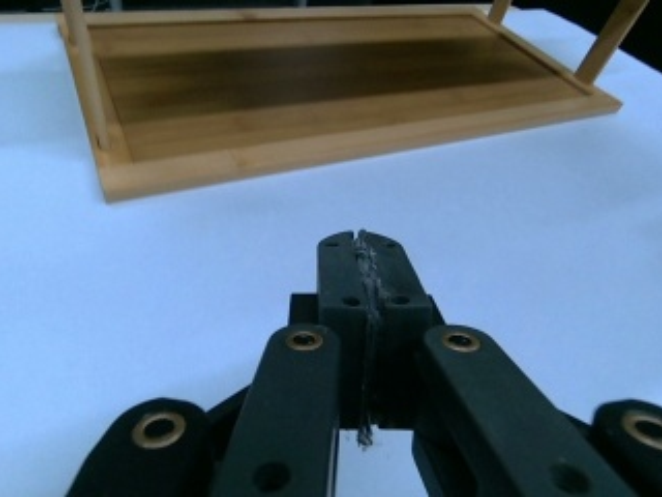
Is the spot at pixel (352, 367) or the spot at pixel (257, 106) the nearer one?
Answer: spot at pixel (352, 367)
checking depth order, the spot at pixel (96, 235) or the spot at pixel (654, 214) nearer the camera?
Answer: spot at pixel (96, 235)
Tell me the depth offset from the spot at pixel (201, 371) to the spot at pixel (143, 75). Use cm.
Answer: 13.3
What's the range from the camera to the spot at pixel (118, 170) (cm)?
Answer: 24.7
